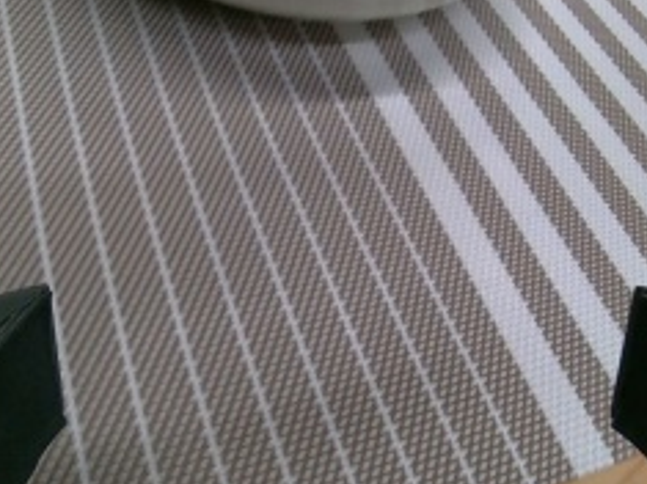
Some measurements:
> Can you tell if the point at (499, 111) is closer to the camera than the point at (185, 386)? (yes/no)
No
> Can you tell if the point at (287, 328) is closer to the camera than the point at (254, 100)? (yes/no)
Yes
> Can you tell if the point at (45, 314) is closer to the camera than the point at (538, 147)? (yes/no)
Yes
> What's the camera's distance to the point at (474, 400)? Answer in a sentence.
I'd say 13.8 cm.
